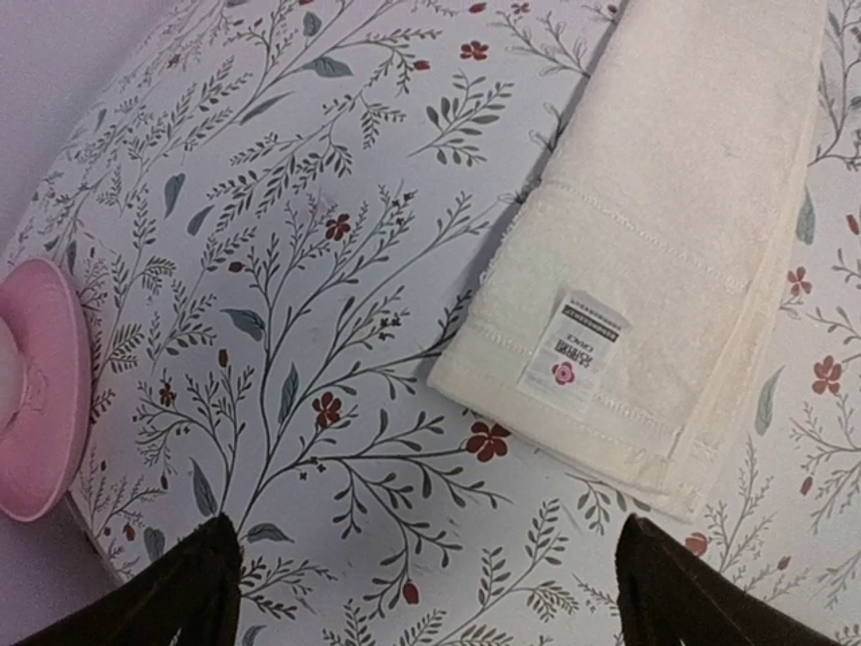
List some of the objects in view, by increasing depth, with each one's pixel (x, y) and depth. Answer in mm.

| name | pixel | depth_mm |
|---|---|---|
| white towel | [623, 320] | 184 |
| pink round plastic object | [42, 444] | 252 |

